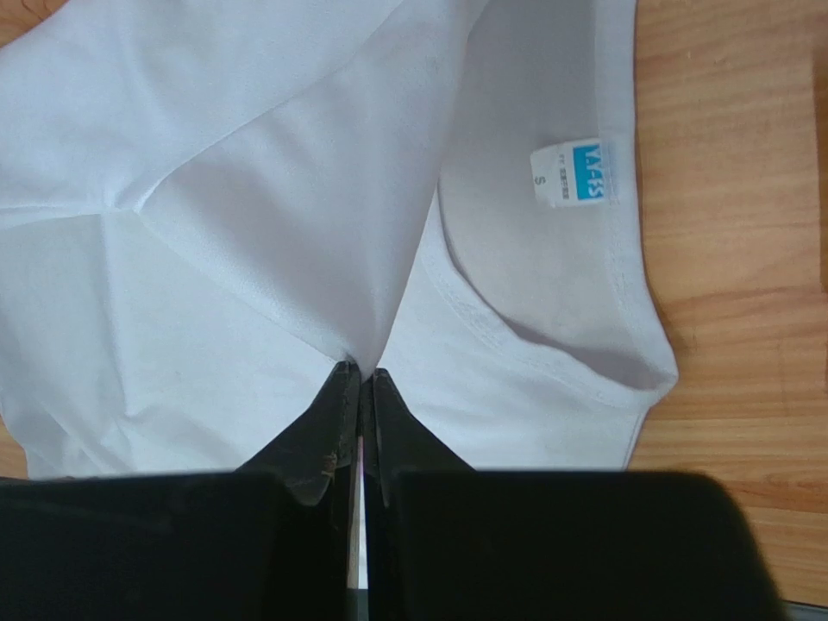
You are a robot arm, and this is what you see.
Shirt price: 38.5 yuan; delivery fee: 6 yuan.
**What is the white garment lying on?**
The white garment is lying on a wooden surface.

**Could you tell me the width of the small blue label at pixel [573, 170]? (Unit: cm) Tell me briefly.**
Edge to edge, the small blue label at pixel [573, 170] spans 2.7 cm.

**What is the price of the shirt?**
The shirt's price is 38.5 yuan.

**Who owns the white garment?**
Can't tell from the photo.

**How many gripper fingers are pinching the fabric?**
Two gripper fingers are pinching the fabric.

